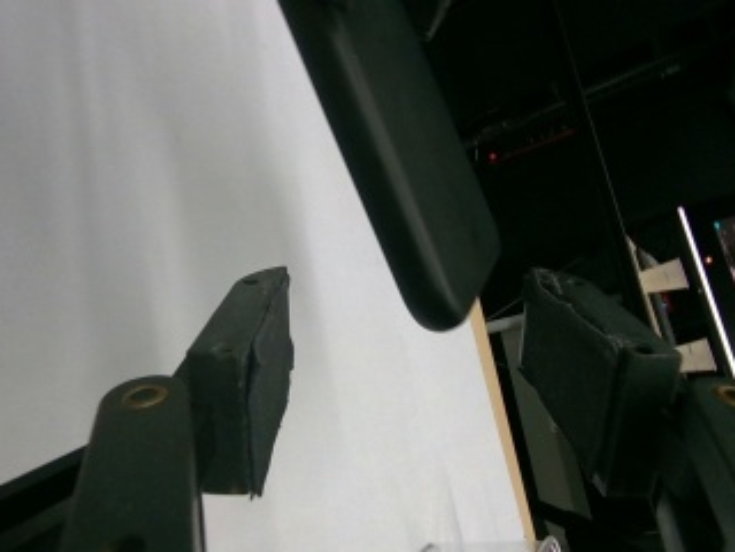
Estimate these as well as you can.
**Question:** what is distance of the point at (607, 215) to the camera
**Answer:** Estimated at 1055 millimeters.

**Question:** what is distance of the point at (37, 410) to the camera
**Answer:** Estimated at 146 millimeters.

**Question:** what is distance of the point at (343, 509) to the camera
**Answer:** Estimated at 245 millimeters.

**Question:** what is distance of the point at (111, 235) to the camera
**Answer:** Estimated at 181 millimeters.

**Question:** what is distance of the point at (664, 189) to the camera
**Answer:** Estimated at 1478 millimeters.

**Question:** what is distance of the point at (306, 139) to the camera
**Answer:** Estimated at 310 millimeters.

